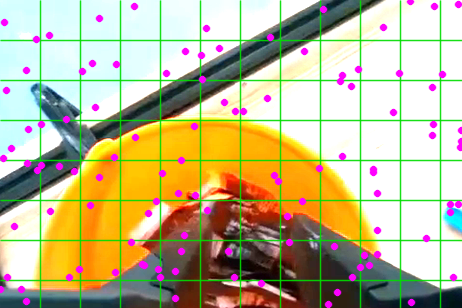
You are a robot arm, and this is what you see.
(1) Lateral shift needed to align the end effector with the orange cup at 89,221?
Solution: 3.1 inches to the left
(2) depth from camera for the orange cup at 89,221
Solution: 6.1 inches
